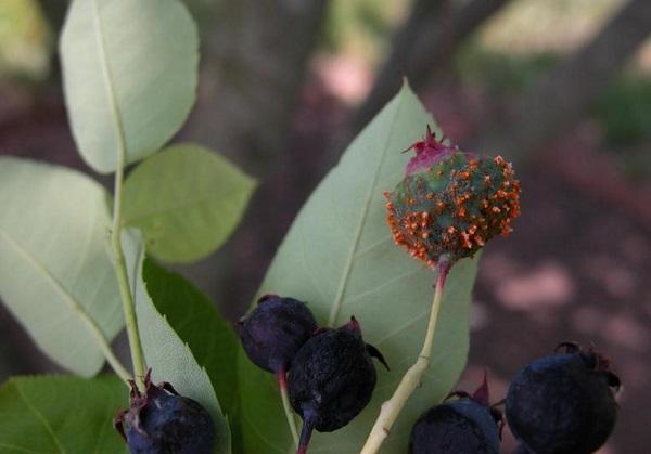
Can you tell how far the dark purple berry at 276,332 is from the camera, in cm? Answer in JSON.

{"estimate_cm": 11.4}

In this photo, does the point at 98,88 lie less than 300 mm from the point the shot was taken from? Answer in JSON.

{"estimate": true}

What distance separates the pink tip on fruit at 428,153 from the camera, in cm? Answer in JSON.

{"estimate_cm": 11.6}

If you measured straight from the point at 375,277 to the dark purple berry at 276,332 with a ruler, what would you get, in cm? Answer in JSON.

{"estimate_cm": 1.6}

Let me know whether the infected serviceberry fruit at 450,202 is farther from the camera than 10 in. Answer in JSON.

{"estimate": false}

